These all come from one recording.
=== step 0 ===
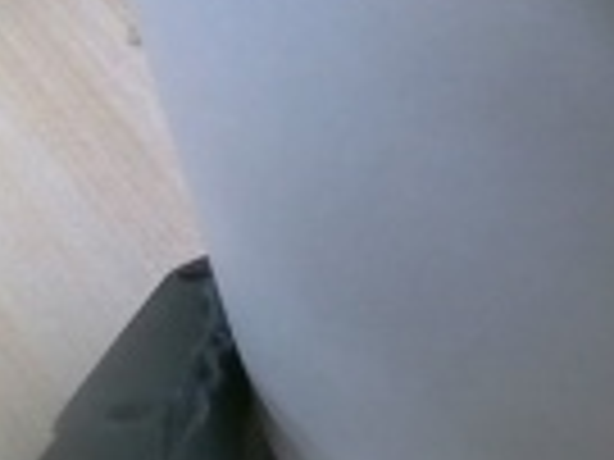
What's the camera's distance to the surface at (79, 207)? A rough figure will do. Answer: 154 millimetres
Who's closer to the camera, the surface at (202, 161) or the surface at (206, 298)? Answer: the surface at (202, 161)
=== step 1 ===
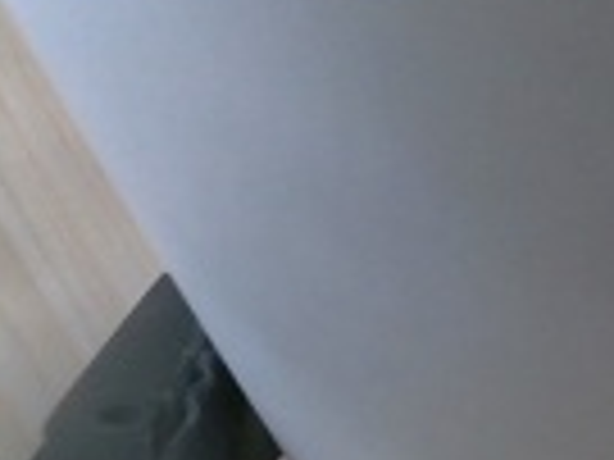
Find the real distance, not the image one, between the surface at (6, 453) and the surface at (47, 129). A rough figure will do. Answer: 51 millimetres
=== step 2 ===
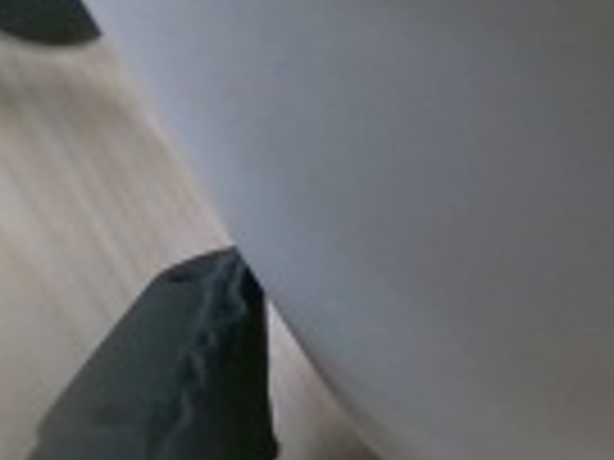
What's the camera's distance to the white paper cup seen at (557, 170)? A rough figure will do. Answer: 44 millimetres
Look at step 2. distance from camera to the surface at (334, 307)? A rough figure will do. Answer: 64 millimetres
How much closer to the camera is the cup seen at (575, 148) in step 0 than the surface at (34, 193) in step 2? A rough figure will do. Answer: 99 millimetres
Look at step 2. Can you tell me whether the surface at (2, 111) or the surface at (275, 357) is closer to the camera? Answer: the surface at (275, 357)
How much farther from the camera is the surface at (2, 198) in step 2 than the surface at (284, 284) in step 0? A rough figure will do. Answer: 83 millimetres
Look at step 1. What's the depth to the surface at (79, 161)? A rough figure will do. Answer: 147 millimetres
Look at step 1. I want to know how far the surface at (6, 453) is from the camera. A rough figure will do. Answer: 121 millimetres
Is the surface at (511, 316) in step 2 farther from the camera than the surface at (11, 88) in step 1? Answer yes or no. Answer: no
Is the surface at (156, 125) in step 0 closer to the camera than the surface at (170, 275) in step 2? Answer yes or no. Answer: no
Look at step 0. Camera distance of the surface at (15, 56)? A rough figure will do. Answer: 176 millimetres
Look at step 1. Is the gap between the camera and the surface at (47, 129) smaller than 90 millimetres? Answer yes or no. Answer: no
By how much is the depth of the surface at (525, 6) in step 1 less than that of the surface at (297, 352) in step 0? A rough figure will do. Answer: 27 millimetres
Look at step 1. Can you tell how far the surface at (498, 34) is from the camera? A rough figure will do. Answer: 41 millimetres
